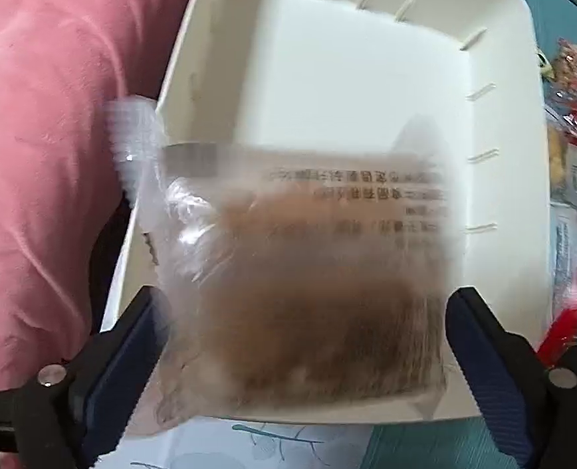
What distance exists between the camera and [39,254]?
39.7cm

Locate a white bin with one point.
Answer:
(227, 1)

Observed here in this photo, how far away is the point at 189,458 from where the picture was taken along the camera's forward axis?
0.862 feet

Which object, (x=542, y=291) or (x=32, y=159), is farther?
(x=32, y=159)

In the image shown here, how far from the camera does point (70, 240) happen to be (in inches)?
16.72

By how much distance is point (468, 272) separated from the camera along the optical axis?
0.319 metres

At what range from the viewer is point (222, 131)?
29.1 centimetres

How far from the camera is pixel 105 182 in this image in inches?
17.81

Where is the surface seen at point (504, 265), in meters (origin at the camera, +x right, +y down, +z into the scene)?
(0.161, 0.027, 0.278)

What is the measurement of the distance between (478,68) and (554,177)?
0.126m

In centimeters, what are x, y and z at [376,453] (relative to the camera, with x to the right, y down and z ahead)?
(6.8, 17.8, 29.1)

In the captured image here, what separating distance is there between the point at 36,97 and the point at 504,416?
1.757ft

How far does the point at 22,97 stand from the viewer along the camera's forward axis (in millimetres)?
418

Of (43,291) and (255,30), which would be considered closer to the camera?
(255,30)

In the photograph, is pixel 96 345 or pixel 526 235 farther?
pixel 526 235

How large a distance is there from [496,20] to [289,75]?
0.197m

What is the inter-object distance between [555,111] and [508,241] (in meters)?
0.208

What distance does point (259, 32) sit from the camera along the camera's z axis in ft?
0.998
